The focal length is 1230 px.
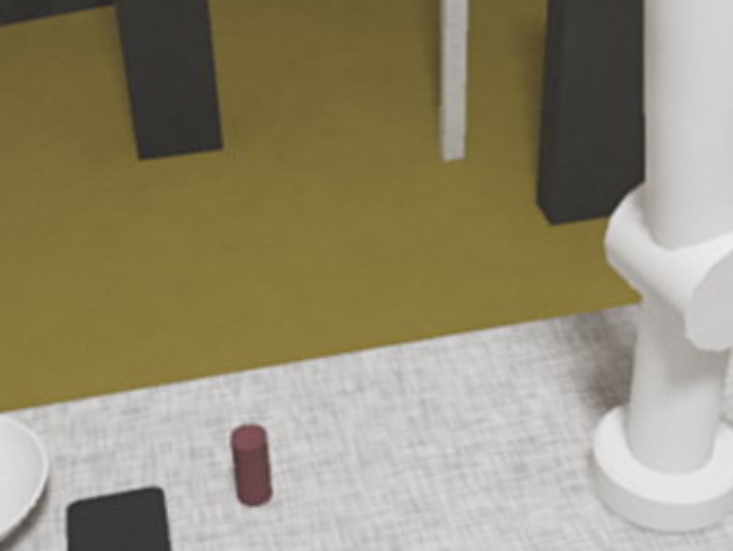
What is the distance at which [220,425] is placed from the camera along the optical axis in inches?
37.10

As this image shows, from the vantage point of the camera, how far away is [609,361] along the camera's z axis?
3.246ft

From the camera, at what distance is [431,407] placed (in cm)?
95.2

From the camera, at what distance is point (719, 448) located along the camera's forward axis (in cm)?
85.5

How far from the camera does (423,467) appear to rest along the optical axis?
0.899 m

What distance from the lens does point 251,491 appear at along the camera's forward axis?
864 mm

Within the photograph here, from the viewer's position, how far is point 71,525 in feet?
2.802

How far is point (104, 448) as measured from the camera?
3.039 feet

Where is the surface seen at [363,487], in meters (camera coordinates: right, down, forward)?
(-0.002, 0.151, 0.884)
